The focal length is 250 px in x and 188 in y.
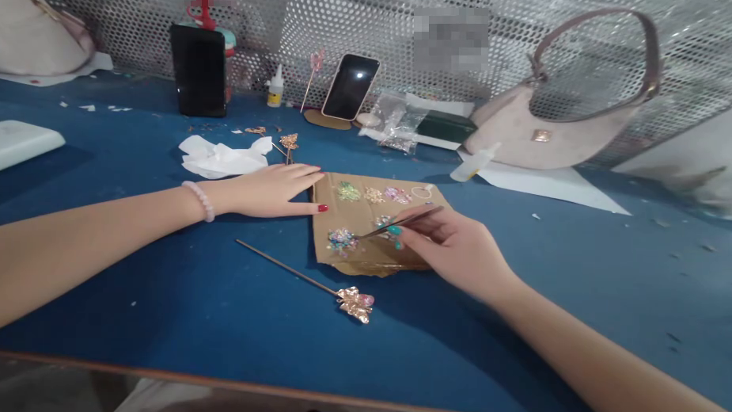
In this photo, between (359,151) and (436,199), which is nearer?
(436,199)

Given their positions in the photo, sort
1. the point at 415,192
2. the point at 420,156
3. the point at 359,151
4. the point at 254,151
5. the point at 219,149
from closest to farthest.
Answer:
the point at 219,149 → the point at 254,151 → the point at 415,192 → the point at 359,151 → the point at 420,156

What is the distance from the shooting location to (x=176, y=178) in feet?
0.82

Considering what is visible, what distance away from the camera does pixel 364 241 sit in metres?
0.28

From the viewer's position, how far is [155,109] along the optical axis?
0.33 m

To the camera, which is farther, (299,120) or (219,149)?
(299,120)

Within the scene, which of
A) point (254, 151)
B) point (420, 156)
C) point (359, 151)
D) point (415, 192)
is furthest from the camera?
point (420, 156)

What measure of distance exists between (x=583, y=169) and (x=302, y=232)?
2.684ft

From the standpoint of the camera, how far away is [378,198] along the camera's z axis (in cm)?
35.0

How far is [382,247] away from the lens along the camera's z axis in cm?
28.8

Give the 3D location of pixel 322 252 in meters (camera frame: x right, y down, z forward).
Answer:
(-0.044, 0.061, 0.250)

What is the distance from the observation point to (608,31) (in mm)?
496

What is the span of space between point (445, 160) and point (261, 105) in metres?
0.41

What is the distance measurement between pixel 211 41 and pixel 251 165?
0.27 m

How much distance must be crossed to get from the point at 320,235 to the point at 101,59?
0.67 metres

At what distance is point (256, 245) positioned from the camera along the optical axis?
232 mm

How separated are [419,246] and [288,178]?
0.17m

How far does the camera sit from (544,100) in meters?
0.60

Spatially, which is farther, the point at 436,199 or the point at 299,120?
the point at 299,120

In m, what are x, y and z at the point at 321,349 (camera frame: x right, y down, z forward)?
(-0.035, 0.140, 0.193)

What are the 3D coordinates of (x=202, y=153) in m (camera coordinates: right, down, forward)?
(-0.205, -0.088, 0.269)

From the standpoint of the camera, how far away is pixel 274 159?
0.35 meters

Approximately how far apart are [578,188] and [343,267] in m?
0.60
